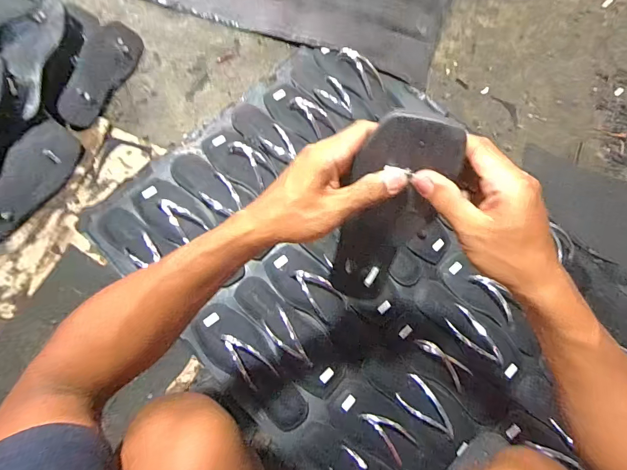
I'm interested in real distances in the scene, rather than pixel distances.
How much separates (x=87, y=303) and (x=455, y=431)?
613mm

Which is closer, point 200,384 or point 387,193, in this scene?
point 387,193

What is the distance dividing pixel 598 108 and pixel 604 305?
465 millimetres

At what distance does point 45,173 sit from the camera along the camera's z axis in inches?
28.22

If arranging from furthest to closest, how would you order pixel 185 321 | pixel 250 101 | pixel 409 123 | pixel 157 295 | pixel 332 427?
1. pixel 250 101
2. pixel 332 427
3. pixel 185 321
4. pixel 157 295
5. pixel 409 123

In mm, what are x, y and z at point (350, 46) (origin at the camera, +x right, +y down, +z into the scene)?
(81, -401, 806)

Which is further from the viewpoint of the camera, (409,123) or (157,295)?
(157,295)

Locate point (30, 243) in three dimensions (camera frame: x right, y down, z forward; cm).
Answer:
(-51.9, 1.6, 72.5)

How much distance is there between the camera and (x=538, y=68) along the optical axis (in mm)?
850

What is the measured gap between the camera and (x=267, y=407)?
0.640 m

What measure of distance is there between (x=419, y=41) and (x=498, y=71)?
0.194m

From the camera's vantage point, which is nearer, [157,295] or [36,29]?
[157,295]

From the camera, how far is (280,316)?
26.25 inches

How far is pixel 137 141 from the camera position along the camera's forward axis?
77.9 centimetres

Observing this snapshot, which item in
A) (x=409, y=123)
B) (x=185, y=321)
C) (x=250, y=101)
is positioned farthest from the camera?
(x=250, y=101)

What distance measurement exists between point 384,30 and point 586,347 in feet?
2.597

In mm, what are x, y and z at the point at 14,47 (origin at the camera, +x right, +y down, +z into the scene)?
(-505, -318, 670)

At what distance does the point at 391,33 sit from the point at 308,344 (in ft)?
2.295

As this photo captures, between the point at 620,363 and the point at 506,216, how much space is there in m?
0.152

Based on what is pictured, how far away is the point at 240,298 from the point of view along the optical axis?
0.693 m

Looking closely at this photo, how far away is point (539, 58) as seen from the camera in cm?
85.7

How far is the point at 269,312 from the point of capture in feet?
2.261

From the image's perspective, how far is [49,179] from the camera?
723 millimetres
